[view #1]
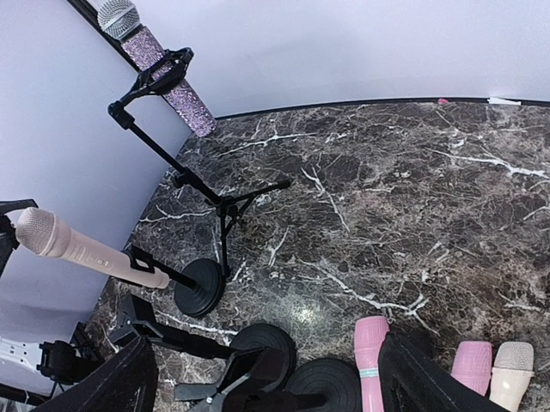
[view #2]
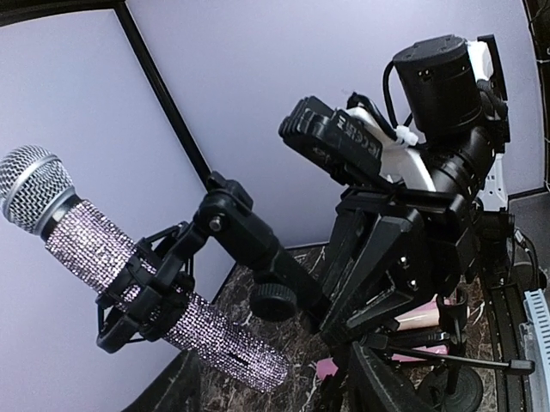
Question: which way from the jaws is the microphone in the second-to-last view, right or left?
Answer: left

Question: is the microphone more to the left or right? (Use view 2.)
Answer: left

